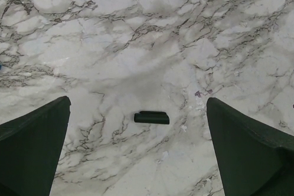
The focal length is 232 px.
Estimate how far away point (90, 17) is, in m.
0.267
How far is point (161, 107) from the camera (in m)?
0.285
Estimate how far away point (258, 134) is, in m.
0.086
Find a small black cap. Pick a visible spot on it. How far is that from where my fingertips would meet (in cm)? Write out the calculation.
Where the fingertips would meet: pixel (137, 102), depth ≈ 14.9 cm
Small black cap: pixel (151, 117), depth ≈ 27.4 cm
Forward = object depth - fingertip depth = 27.4 - 14.9 = 12.5 cm
Right of the fingertips ≈ 1.1 cm
Down from the fingertips ≈ 3.3 cm
Distance = √(forward² + right² + down²) = √(12.5² + 1.1² + 3.3²) = 13.0 cm
